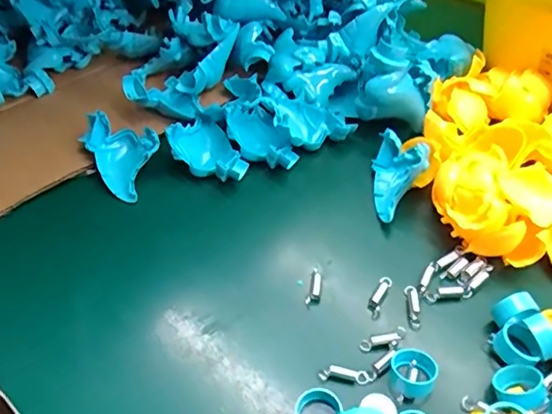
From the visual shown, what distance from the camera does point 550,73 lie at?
0.430 metres

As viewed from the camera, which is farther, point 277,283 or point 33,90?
point 277,283

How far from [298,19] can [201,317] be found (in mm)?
318

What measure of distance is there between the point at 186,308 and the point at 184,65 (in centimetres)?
24.8

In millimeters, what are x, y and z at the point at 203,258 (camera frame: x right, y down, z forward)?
(-73, 52, 521)

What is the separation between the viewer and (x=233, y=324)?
57.1cm

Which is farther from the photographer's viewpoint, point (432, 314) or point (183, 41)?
point (183, 41)

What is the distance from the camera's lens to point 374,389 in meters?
0.299

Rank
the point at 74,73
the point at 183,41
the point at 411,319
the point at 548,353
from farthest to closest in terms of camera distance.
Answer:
1. the point at 74,73
2. the point at 183,41
3. the point at 411,319
4. the point at 548,353

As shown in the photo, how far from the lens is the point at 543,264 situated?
0.337m

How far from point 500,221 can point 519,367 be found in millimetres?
86

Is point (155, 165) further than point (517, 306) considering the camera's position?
Yes

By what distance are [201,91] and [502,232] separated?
0.271 meters

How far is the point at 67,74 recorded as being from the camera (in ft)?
1.661

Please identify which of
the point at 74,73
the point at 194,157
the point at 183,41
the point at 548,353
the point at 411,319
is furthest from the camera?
the point at 74,73

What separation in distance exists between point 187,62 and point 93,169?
14.2cm

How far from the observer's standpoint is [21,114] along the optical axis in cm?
48.5

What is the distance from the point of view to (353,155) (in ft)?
1.473

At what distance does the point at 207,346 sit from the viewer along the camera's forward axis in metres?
0.575

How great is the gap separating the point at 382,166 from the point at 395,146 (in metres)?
0.018

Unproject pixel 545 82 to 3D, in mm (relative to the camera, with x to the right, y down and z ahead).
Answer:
(223, -103, 432)

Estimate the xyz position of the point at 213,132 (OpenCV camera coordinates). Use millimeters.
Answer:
(-53, -62, 437)

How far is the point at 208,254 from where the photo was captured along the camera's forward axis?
51.7 cm
